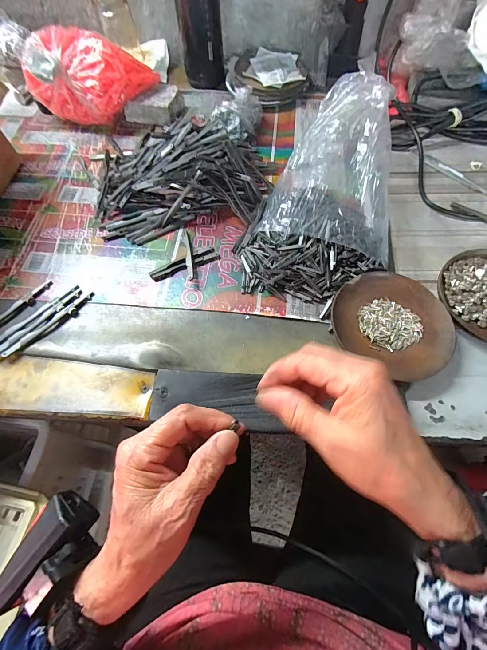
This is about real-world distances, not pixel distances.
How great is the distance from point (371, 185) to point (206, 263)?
0.668 ft

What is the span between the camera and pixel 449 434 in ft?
0.900

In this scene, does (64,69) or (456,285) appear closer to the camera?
(456,285)

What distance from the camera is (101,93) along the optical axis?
43.0cm

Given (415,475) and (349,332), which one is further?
(349,332)

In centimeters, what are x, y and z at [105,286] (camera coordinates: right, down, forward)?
(-15.5, -4.3, 34.8)

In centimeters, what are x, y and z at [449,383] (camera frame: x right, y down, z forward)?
(19.5, 5.6, 29.3)

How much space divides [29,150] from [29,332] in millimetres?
307

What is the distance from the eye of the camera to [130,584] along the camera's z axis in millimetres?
182

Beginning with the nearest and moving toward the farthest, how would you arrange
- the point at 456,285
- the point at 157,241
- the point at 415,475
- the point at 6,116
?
the point at 415,475 → the point at 456,285 → the point at 157,241 → the point at 6,116

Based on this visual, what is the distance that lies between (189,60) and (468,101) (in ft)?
1.391

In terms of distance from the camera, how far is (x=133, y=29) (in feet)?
1.656

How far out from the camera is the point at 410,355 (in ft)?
0.965

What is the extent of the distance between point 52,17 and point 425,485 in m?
0.807

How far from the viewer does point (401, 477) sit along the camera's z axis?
172 mm

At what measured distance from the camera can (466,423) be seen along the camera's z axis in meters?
0.278

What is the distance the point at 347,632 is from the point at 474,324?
1.013ft

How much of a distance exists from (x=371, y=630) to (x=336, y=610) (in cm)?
3.4

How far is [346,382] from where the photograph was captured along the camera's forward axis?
7.21 inches

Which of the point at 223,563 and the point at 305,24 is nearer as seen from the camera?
the point at 223,563

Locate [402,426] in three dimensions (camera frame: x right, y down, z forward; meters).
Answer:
(0.090, 0.057, 0.177)

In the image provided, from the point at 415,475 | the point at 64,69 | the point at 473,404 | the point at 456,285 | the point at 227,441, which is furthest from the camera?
the point at 64,69

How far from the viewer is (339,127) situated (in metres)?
0.358
